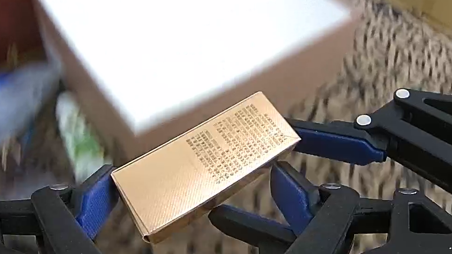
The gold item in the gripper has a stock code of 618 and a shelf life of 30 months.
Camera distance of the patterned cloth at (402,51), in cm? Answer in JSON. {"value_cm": 51.3}
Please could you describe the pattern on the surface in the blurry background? It has a mottled pattern of dark marks on a lighter brownish background.
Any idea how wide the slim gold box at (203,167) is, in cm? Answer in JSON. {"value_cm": 3.0}
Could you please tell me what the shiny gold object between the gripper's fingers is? It is a slim gold box.
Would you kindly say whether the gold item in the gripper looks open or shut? It looks shut.
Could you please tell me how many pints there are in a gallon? There are 8 pints in a gallon.
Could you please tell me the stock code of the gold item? It is 618.
